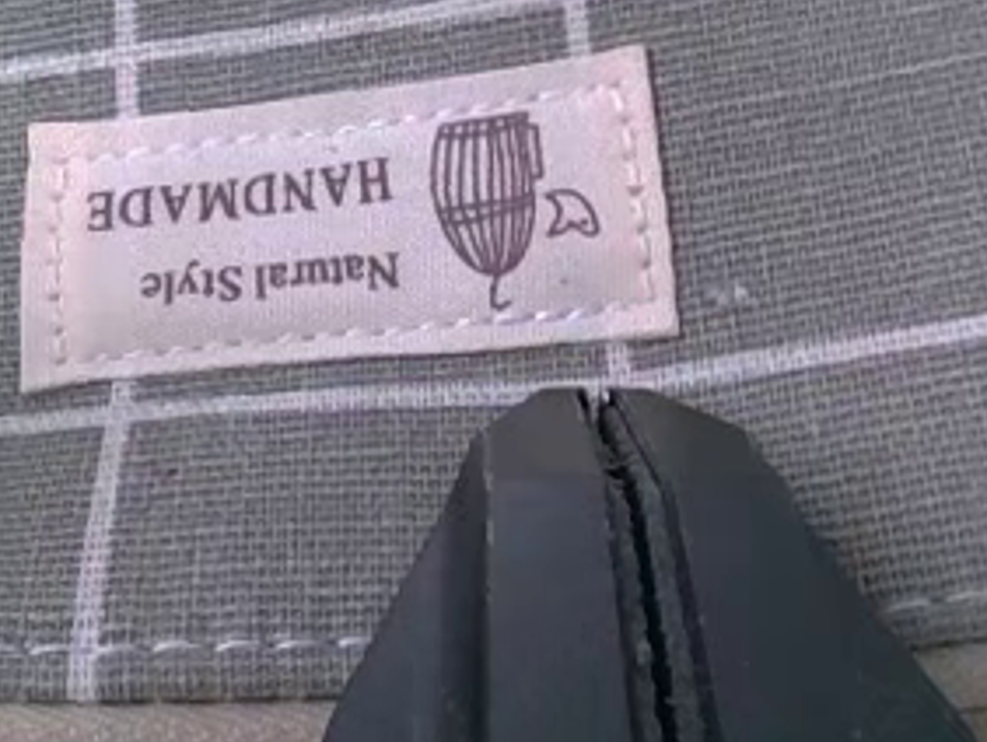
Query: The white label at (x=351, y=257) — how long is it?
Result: I'd guess 0.053 meters.
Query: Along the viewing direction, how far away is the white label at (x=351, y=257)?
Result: It's about 0.109 meters away.
